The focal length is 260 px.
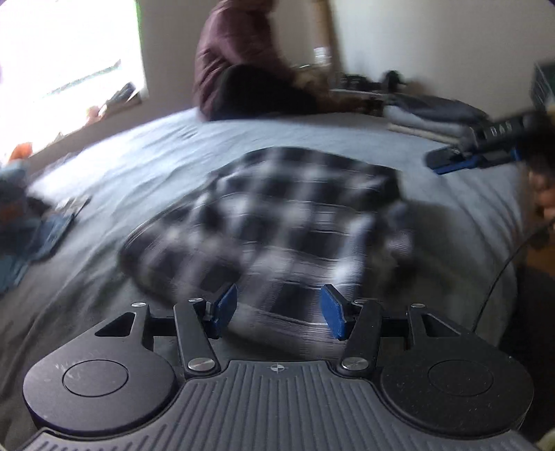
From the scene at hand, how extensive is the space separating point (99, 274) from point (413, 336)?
12.61 inches

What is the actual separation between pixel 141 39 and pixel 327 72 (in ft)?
5.134

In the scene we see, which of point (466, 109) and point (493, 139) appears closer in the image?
point (493, 139)

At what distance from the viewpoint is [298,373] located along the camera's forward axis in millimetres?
61

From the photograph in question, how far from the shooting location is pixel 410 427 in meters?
0.039

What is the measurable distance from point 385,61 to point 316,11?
697 millimetres

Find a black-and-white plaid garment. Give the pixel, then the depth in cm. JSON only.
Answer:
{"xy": [277, 214], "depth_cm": 26.2}

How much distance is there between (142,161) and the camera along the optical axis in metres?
0.636

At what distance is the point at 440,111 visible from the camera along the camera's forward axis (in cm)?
48.1

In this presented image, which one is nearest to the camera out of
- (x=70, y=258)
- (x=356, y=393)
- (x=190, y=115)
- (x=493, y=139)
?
(x=356, y=393)

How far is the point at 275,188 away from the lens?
0.293 meters

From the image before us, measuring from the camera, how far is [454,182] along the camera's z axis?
338 mm

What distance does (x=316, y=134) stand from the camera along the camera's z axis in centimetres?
60.5

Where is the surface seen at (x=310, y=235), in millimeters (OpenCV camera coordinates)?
(29, 6, 241)

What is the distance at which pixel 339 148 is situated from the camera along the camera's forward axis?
50.2cm

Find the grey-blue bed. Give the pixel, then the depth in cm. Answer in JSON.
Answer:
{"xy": [138, 156], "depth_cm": 69.6}

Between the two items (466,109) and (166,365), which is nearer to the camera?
(166,365)

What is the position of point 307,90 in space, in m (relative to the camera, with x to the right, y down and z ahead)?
(0.103, -0.495, 0.838)

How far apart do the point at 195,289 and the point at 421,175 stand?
36.6cm
